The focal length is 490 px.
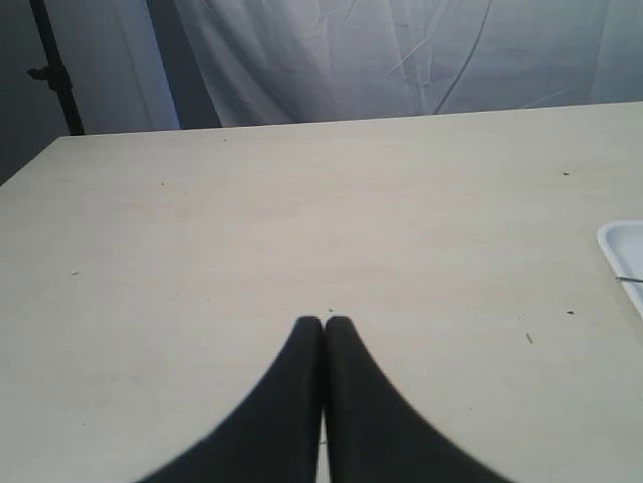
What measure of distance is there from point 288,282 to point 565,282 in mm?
213

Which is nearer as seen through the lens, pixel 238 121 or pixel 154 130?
pixel 238 121

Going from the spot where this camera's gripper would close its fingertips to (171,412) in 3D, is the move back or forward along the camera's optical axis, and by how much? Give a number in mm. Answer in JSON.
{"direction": "forward", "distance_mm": 192}

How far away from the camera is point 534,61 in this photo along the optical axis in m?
0.758

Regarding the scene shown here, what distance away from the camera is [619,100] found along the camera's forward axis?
0.783m

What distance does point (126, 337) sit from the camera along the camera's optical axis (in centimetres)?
36.8

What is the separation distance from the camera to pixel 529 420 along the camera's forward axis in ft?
0.941

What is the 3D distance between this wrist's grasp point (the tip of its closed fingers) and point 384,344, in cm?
23.3

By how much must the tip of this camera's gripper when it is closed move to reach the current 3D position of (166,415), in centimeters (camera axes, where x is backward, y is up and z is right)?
(-19.0, -9.0, -9.7)

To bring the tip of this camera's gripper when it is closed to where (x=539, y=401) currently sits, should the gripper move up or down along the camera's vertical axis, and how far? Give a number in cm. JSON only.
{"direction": "down", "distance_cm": 7.7}

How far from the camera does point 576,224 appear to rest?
438 mm

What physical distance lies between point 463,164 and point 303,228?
0.204 m

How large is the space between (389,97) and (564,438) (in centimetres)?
62.7

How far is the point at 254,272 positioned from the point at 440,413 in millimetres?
191

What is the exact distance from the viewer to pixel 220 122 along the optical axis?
3.345 ft

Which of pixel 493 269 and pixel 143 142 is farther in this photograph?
pixel 143 142

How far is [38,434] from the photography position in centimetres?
30.6

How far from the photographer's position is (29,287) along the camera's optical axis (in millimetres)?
428

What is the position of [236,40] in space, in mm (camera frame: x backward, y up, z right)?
(-856, 306, -144)

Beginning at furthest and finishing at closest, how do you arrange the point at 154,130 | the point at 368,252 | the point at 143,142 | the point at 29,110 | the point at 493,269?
the point at 154,130
the point at 29,110
the point at 143,142
the point at 368,252
the point at 493,269

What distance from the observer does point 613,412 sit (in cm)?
28.7

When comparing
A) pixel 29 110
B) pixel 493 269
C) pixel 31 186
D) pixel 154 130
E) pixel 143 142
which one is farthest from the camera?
pixel 154 130

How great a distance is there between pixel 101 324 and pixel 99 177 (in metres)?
0.266

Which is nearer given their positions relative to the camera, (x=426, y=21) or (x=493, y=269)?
(x=493, y=269)

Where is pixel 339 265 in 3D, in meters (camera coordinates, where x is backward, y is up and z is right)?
(-0.418, -0.039, 0.016)

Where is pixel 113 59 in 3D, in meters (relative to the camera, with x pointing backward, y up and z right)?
(-1.012, 0.322, -0.420)
